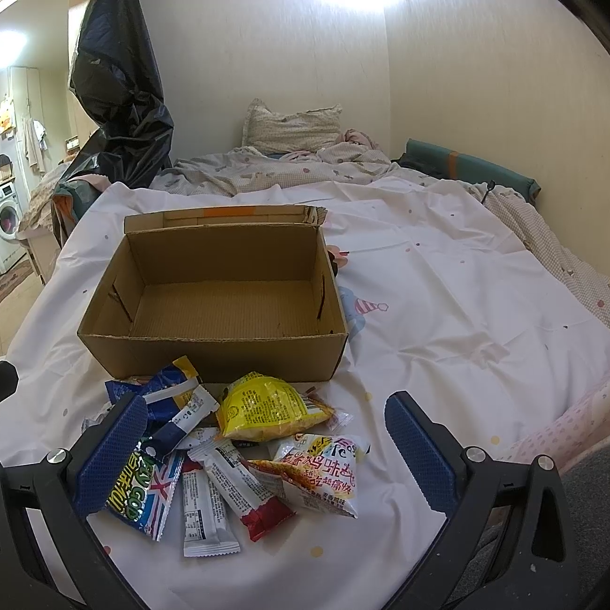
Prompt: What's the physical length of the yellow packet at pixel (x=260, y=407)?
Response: 8.9 cm.

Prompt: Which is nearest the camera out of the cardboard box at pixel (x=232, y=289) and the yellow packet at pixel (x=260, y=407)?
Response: The yellow packet.

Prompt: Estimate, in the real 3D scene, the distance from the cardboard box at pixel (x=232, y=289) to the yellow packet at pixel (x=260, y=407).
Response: 23.2 cm.

